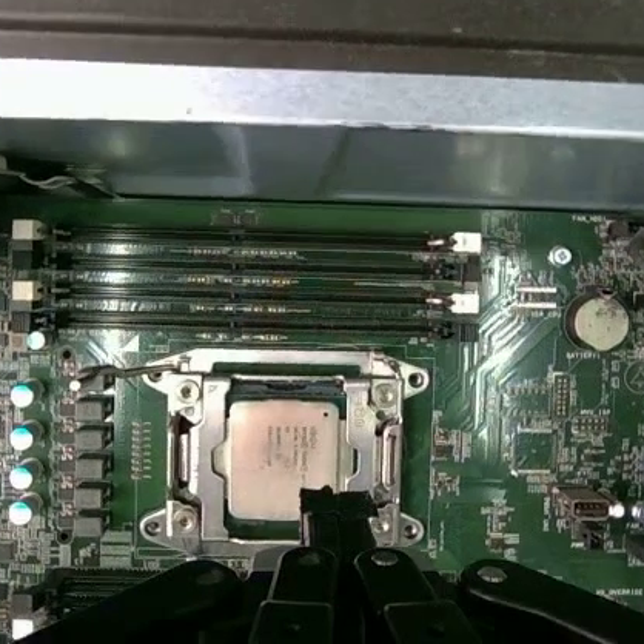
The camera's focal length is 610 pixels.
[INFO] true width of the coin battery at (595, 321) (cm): 2
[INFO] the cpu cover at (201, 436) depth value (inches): 8
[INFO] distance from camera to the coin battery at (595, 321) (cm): 22
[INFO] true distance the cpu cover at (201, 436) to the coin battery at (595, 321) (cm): 15
